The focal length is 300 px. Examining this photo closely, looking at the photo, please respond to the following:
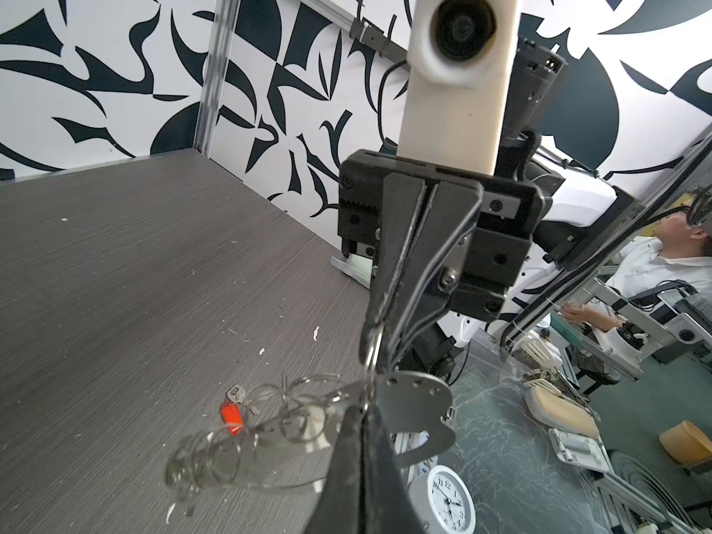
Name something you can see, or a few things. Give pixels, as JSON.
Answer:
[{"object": "keyring", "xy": [231, 418]}]

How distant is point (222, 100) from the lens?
32.13 inches

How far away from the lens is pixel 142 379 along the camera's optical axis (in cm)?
39.8

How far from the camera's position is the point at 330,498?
6.3 centimetres

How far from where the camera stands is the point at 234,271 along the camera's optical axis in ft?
1.957

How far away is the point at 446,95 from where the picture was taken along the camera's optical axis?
12.9cm

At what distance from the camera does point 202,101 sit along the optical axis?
0.806 meters

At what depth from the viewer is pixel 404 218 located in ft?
0.396

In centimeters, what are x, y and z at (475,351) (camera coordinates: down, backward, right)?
(20.1, -76.7, 30.7)

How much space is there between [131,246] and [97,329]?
0.541 ft

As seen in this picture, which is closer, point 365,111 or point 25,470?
point 25,470

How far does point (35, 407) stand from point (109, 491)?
0.121m

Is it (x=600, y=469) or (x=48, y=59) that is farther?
(x=600, y=469)

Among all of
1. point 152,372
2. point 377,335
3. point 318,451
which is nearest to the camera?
point 318,451

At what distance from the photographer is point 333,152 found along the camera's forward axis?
30.80 inches

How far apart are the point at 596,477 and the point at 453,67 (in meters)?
0.865

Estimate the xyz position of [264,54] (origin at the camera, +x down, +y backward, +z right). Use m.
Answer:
(-0.499, -0.731, -0.230)

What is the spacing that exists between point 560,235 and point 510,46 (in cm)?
39.3
